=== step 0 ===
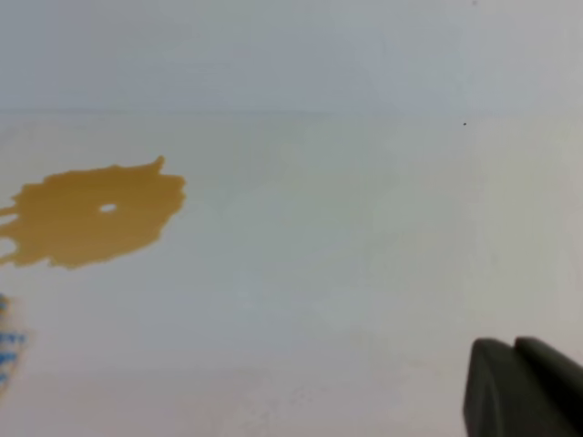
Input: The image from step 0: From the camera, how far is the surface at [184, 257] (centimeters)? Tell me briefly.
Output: About 39.4 centimetres.
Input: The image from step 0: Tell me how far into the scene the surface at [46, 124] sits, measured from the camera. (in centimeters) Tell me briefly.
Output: Estimated at 49.1 centimetres.
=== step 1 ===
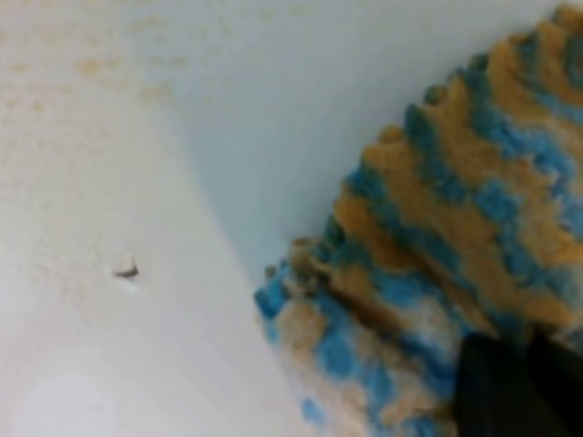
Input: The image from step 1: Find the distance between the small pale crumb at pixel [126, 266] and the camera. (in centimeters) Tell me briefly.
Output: Looks like 15.4 centimetres.
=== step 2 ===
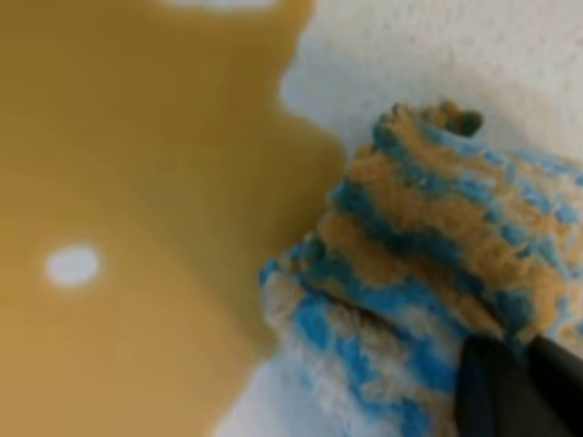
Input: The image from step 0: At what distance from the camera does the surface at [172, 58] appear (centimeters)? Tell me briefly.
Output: About 47.2 centimetres from the camera.
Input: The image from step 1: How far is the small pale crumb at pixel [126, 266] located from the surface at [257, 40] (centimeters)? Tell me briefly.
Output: roughly 7.0 centimetres
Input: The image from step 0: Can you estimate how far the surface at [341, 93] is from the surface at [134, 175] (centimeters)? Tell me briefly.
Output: About 19.7 centimetres, straight-line.
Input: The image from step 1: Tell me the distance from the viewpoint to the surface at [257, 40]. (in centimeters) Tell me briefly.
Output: Maybe 13.7 centimetres.
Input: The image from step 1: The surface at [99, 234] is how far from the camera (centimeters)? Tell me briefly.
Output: Somewhere near 15.2 centimetres.
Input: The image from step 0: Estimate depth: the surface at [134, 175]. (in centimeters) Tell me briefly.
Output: It's about 44.6 centimetres away.
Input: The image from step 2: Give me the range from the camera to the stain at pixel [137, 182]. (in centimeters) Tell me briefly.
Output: About 16.5 centimetres.
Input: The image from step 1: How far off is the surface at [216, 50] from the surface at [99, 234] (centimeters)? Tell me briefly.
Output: Best guess: 5.8 centimetres.
